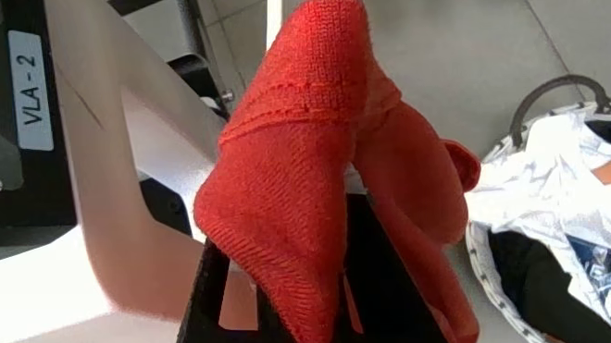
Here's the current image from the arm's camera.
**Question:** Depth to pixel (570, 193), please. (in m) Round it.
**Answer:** ~0.80 m

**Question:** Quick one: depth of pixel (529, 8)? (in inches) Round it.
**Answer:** ~49 in

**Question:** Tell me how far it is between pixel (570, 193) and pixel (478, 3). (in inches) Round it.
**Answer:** ~24 in

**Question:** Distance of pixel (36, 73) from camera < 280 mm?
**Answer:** Yes

